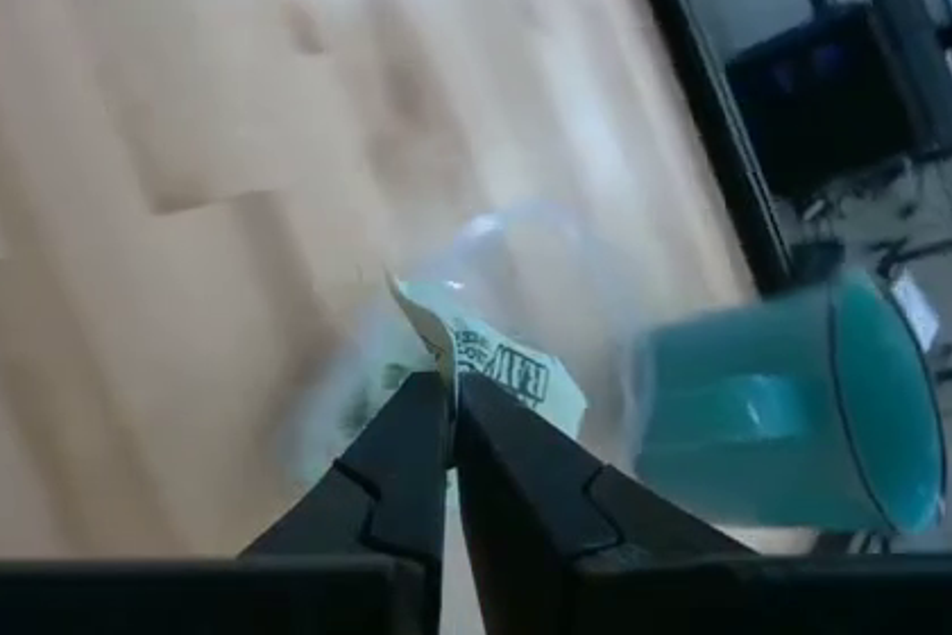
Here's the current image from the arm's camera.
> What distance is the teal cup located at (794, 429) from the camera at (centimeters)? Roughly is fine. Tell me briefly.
The teal cup located at (794, 429) appears at a camera distance of 27 cm.
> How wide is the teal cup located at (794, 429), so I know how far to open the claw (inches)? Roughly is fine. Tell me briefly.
To grasp the teal cup located at (794, 429), the gripper must open about 4 in.
